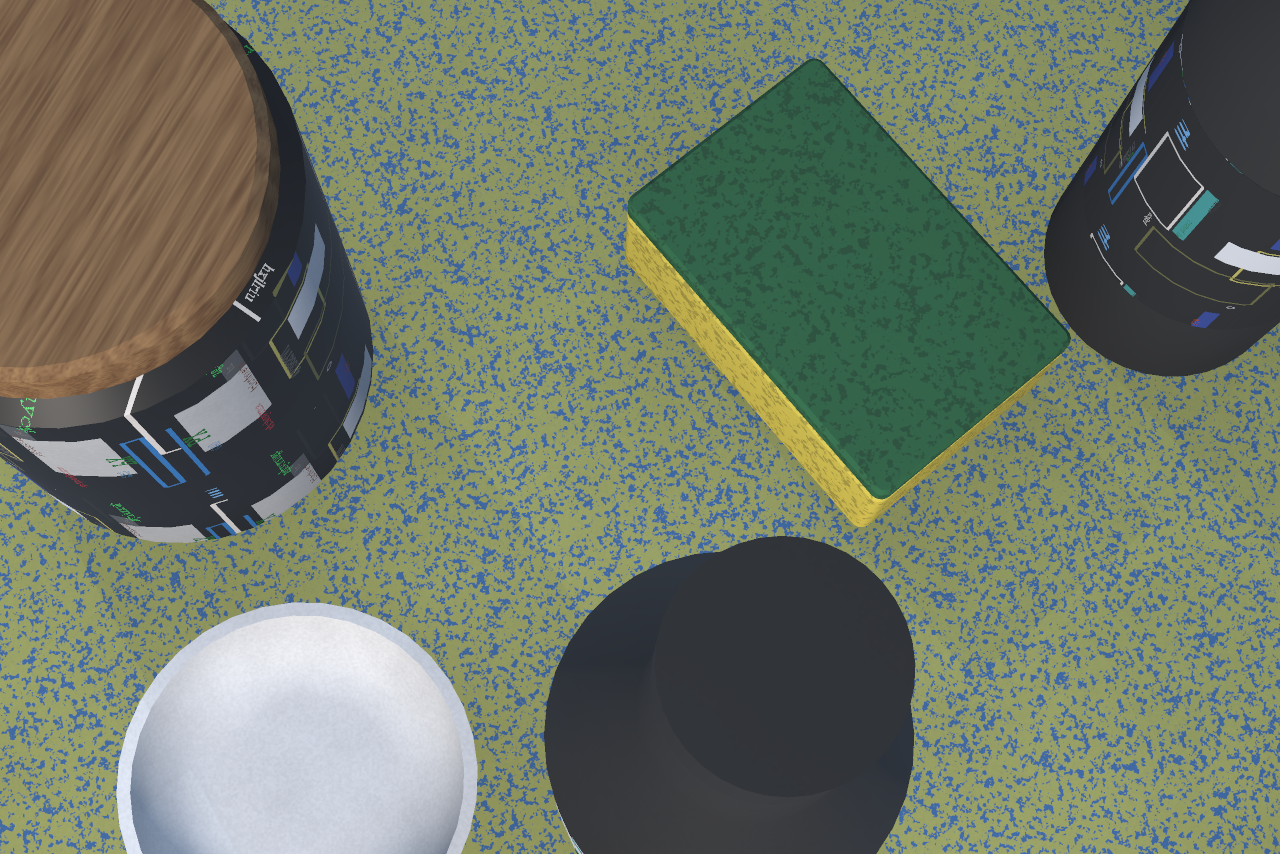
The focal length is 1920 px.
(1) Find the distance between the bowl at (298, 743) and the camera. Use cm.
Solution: 44.1 centimeters.
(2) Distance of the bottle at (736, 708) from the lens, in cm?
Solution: 21.9 centimeters.
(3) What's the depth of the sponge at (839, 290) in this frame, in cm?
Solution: 43.3 centimeters.
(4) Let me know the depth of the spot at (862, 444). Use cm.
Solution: 42.4 centimeters.
